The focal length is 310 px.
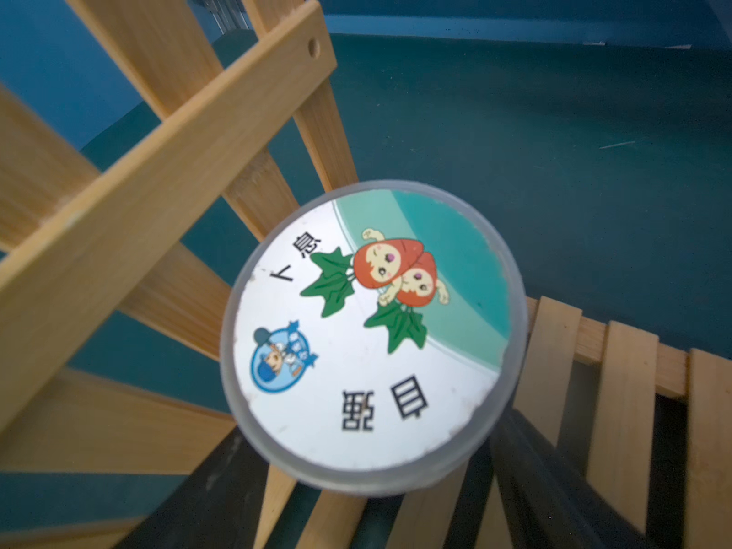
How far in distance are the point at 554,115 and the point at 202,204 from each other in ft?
0.92

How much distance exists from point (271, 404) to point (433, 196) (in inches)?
2.94

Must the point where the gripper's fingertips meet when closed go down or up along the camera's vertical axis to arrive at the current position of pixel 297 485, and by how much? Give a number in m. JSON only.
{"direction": "down", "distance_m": 0.047}

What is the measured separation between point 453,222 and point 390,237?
0.067 feet

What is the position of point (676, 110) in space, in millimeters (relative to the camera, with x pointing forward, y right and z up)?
(224, 238, 117)

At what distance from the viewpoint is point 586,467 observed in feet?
0.43

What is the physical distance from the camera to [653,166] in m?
0.20

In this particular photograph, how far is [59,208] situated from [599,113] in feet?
1.07

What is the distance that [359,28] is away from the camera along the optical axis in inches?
15.78

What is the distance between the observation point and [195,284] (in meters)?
0.10

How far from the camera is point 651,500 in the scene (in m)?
0.12

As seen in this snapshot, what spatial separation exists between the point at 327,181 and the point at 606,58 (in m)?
0.31

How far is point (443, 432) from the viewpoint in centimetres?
7.0

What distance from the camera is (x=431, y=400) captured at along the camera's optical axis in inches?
2.90

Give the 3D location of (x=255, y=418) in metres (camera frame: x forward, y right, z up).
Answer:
(0.073, -0.025, -0.030)

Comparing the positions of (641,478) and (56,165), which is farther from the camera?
(641,478)

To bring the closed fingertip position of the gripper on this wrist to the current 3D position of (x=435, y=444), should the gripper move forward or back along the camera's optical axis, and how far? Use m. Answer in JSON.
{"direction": "back", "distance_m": 0.028}

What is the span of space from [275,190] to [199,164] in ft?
0.11

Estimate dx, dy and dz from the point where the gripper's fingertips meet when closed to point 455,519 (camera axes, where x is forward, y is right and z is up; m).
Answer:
(0.036, 0.035, -0.050)

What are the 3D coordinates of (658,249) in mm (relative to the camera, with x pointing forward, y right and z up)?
(178, 174, 14)

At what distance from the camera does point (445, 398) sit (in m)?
0.07

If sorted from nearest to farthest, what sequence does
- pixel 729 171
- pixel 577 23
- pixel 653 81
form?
1. pixel 729 171
2. pixel 653 81
3. pixel 577 23

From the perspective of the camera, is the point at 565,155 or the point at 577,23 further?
the point at 577,23

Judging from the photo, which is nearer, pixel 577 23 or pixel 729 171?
pixel 729 171

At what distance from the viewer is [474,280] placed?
85mm

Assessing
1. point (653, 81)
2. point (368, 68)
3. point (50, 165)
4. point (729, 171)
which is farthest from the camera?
point (368, 68)

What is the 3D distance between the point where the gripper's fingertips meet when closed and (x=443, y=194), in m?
0.07
